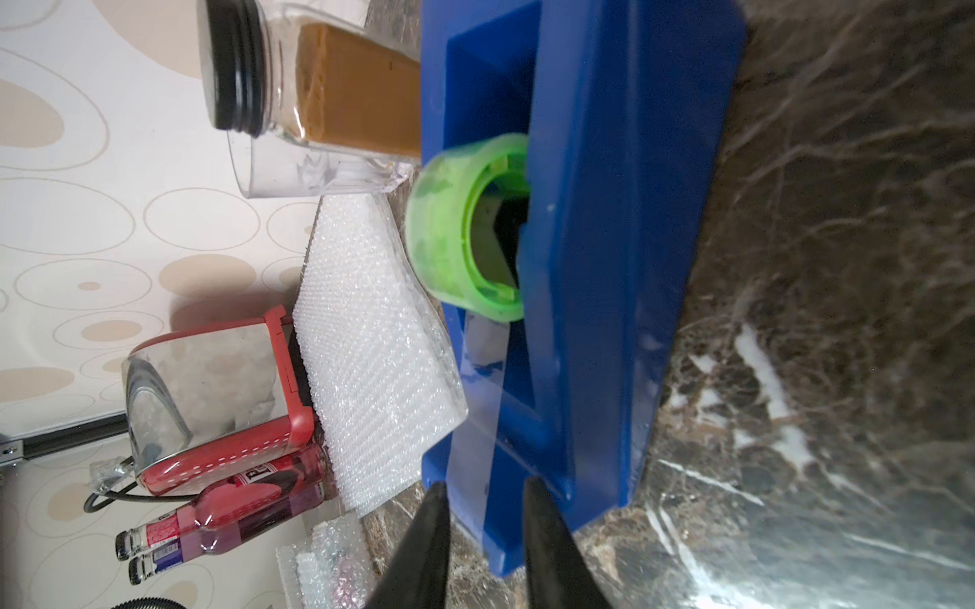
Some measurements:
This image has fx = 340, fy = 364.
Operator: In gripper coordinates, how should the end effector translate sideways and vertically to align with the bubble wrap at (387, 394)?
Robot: left: 84 mm; down: 105 mm
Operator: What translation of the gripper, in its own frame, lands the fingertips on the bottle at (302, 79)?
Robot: left: 67 mm; up: 100 mm; forward: 80 mm
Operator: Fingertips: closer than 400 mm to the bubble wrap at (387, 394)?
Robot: yes
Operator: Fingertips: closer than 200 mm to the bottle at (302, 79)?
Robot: yes
